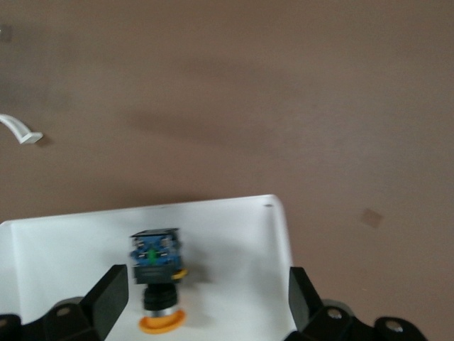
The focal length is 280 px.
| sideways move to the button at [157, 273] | 0.048 m left |
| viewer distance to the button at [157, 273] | 0.225 m |
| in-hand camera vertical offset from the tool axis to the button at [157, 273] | 0.031 m down |
